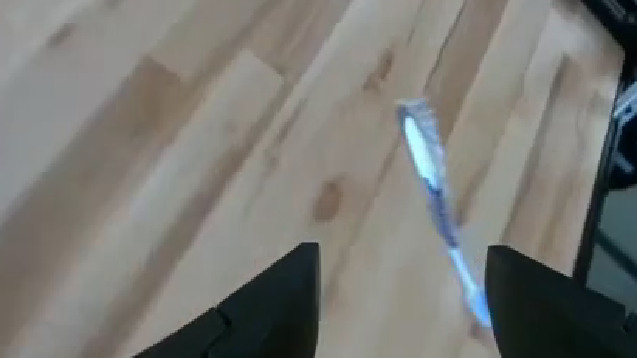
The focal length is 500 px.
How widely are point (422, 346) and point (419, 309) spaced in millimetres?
27

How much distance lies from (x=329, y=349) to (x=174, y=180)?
0.489 feet

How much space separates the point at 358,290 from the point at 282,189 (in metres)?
0.090

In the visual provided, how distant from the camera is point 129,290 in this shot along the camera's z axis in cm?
28.8

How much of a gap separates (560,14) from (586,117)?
0.397 feet

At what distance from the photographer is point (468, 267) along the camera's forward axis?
40.6 cm

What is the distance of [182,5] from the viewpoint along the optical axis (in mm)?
338

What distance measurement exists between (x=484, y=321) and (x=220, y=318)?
14.80 inches

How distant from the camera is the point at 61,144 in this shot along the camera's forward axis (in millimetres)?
288

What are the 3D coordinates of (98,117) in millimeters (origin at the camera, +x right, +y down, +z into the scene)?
(-127, -36, 300)

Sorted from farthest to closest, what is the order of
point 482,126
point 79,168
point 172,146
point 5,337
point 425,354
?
point 482,126
point 425,354
point 172,146
point 79,168
point 5,337

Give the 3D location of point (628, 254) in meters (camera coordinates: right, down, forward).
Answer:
(1.236, 0.303, 1.904)

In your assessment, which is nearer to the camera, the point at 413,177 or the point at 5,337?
the point at 5,337

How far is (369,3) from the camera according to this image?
0.417 metres

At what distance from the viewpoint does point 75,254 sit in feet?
0.916

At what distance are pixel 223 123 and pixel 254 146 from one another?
2.5 centimetres

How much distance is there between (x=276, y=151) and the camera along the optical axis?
34.8cm

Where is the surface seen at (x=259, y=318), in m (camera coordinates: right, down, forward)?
(-0.008, 0.019, 0.070)

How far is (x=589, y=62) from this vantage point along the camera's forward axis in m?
0.556

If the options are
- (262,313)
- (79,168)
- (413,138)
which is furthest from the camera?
(413,138)

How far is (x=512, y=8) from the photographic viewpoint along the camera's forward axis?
50.8 centimetres

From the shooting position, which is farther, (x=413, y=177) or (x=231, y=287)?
(x=413, y=177)

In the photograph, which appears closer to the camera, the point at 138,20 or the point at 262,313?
the point at 262,313
